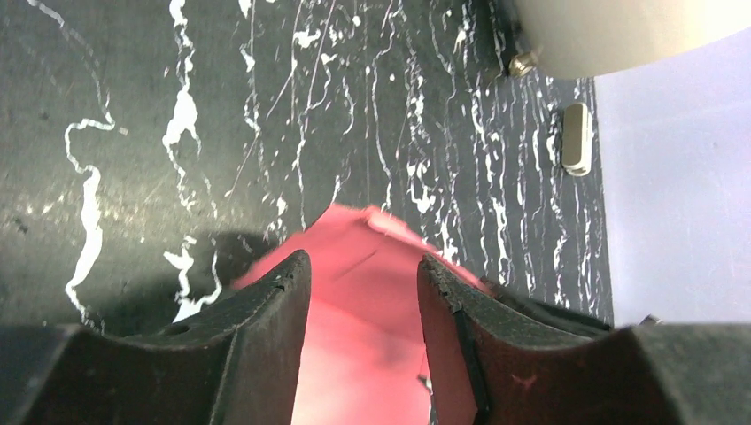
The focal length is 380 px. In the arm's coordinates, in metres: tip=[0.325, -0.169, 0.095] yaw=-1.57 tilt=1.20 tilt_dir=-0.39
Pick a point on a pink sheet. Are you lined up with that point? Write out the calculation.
Pink sheet: pixel (363, 362)
Going straight down, the gripper lands at: (257, 265)
Offset right in the image ≈ 0.079 m
Offset up in the image ≈ -0.061 m
Image right, in the arm's axes = (cos(yaw), sin(yaw)) = (cos(-1.57), sin(-1.57)) = (0.001, -1.000)
Image up, in the arm's axes = (-sin(yaw), cos(yaw)) = (1.000, 0.001)
Move = offset right × image right + offset up × image up = 0.079 × (0.001, -1.000) + (-0.061) × (1.000, 0.001) = (-0.061, -0.079) m
New position = tip + move = (0.325, -0.169) + (-0.061, -0.079) = (0.264, -0.248) m
Length of the move = √((-0.061)² + (-0.079)²) = 0.100 m
Lined up (within 0.02 m)? 0.100 ≥ 0.02, so no
